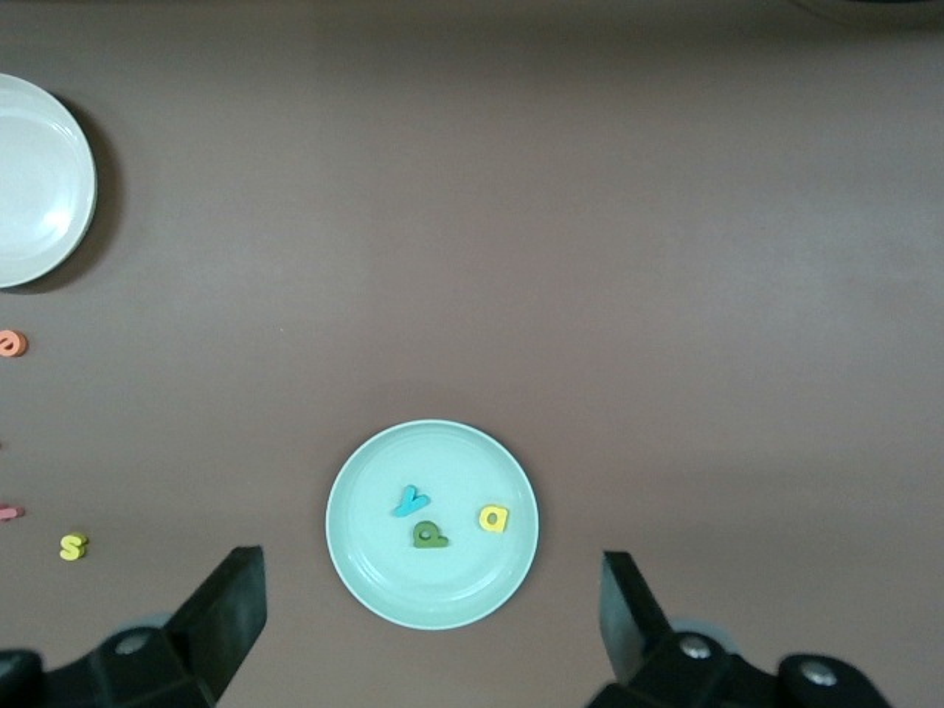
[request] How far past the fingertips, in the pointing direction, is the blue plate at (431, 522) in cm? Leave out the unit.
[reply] 36.9
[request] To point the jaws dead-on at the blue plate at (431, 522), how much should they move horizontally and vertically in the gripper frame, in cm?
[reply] 2.8 left / 14.3 down
